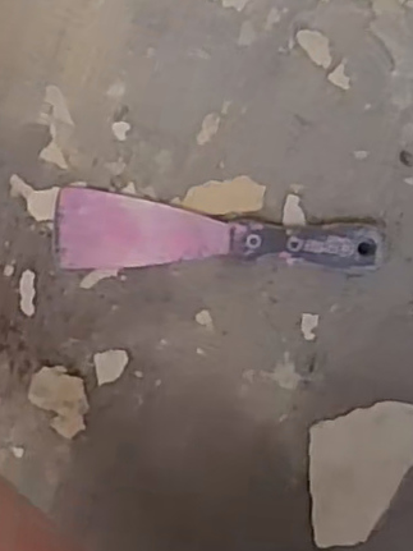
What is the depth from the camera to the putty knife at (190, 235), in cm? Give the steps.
Opposite edges: (54, 231), (382, 231)
Physical size parallel to the image plane ≈ 20.1 cm
Apparent size = 382 - 54 = 328 px
Focal length ≈ 820 px
Depth = focal length * physical size / apparent size = 820 * 20.1 / 328 = 50.2 cm
